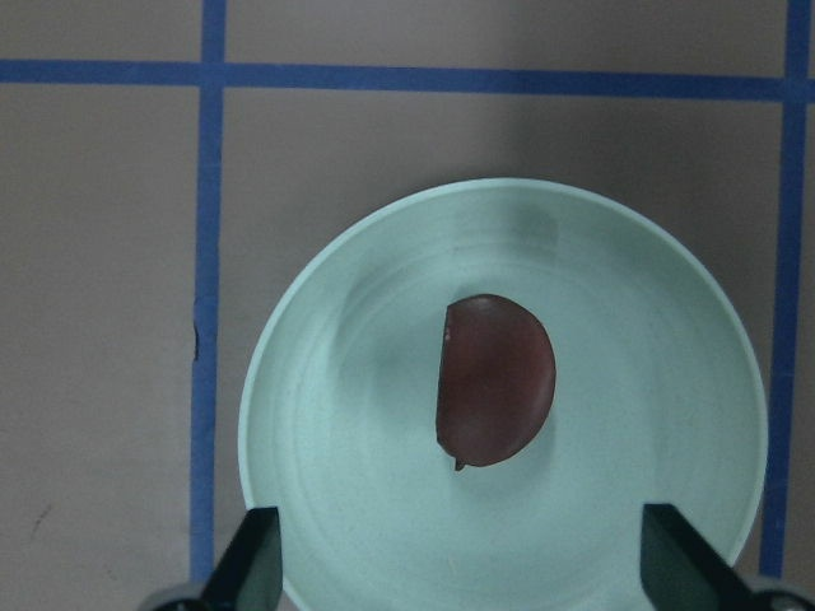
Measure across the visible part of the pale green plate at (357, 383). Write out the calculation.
Real size: about 19.6 cm
Edge pixels: (242, 394), (763, 394)
Size in pixels = 763 - 242 = 521 px
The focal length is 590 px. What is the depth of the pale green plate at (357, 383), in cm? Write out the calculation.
Distance = focal length * real size / size in pixels = 590 * 19.6 / 521 = 22.2 cm
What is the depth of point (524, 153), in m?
0.243
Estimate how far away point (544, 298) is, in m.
0.242
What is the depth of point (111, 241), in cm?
24.6
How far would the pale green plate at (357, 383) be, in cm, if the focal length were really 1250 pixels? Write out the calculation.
Distance = focal length * real size / size in pixels = 1250 * 19.6 / 521 = 47.0 cm
